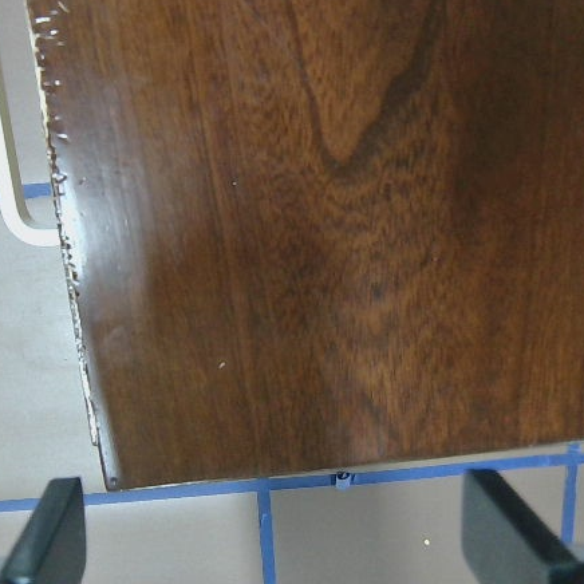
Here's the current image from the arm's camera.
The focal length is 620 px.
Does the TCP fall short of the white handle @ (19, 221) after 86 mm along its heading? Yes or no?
Yes

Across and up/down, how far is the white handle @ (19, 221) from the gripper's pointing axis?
Move 0.102 m left and 0.063 m up.

